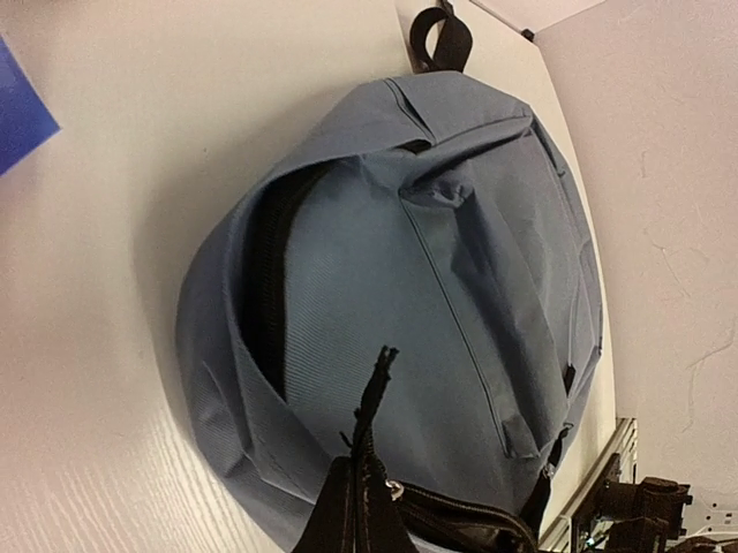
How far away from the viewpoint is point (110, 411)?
5.83 inches

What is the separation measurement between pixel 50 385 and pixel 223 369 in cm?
8.5

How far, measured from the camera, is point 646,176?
0.522 m

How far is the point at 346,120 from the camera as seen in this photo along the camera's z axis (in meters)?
0.219

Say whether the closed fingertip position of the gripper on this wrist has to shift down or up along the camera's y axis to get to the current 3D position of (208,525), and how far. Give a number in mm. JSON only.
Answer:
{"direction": "down", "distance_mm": 82}

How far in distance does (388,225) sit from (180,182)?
12.6 cm

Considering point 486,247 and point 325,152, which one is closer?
point 325,152

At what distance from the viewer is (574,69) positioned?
0.585 meters

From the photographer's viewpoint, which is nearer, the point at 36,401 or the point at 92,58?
the point at 36,401

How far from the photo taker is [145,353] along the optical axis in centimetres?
16.4

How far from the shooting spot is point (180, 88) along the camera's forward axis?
191mm

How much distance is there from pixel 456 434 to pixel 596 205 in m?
0.546

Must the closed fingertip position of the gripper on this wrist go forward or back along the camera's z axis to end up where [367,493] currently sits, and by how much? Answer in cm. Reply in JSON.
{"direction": "back", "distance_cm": 2.1}

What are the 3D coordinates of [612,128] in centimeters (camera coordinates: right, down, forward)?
(44.0, -24.5, 55.4)

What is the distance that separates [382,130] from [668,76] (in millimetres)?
599

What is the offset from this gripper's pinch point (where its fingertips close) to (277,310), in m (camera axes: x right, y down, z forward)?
(-0.036, -0.034, 0.073)

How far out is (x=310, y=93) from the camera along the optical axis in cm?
24.9

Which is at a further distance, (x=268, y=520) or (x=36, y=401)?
(x=268, y=520)

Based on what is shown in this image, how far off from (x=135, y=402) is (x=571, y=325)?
349mm

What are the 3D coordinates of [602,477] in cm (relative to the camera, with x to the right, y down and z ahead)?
(37.0, 31.7, 46.1)

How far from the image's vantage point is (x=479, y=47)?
0.427m

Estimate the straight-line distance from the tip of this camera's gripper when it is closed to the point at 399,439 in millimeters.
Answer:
135

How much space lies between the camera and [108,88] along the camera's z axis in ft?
0.539

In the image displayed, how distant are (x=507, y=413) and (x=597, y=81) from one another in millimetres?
612

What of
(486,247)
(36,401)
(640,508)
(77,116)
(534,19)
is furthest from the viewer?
(534,19)

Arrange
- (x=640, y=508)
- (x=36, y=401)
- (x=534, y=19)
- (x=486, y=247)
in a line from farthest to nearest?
1. (x=534, y=19)
2. (x=640, y=508)
3. (x=486, y=247)
4. (x=36, y=401)

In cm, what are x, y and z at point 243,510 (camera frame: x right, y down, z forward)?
(-6.2, 13.0, 17.7)
